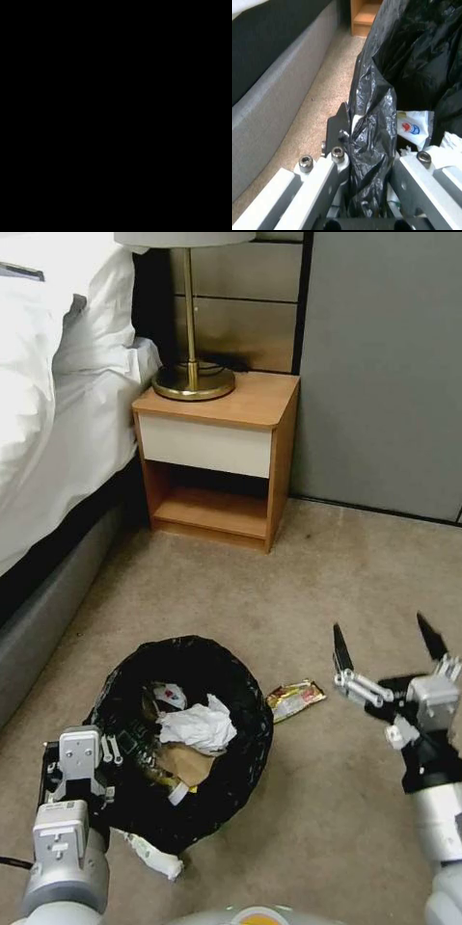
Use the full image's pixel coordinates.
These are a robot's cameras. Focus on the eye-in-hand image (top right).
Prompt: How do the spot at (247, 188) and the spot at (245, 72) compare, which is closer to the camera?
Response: the spot at (245, 72)

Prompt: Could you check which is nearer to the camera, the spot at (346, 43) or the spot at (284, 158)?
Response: the spot at (284, 158)

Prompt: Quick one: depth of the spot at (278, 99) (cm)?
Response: about 43.8 cm

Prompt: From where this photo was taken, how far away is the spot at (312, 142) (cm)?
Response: about 49.0 cm

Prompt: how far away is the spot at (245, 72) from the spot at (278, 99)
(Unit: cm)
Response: about 10.8 cm

